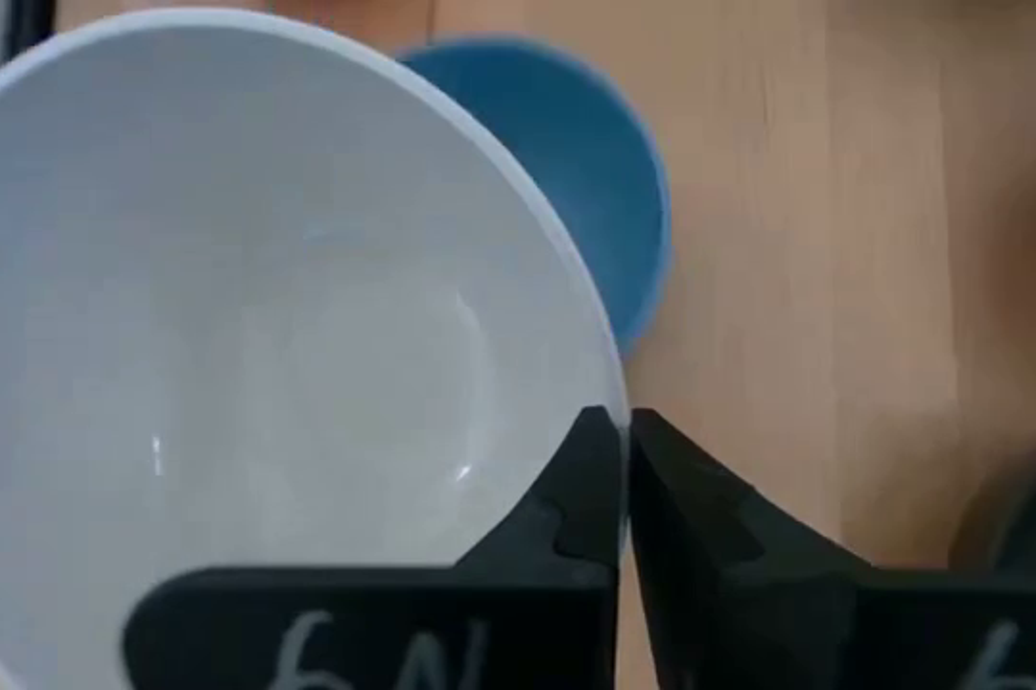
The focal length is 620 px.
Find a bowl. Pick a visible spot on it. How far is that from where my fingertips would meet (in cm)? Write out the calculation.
Where the fingertips would meet: at (607, 447), depth ≈ 10.9 cm
Bowl: at (538, 96), depth ≈ 24.5 cm
Forward = object depth - fingertip depth = 24.5 - 10.9 = 13.6 cm
Right of the fingertips ≈ -1.4 cm
Down from the fingertips ≈ -11.6 cm
Distance = √(forward² + right² + down²) = √(13.6² + (-1.4)² + (-11.6)²) = 17.9 cm
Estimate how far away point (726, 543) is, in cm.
6.3
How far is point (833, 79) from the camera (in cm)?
28.4
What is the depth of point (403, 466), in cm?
14.4
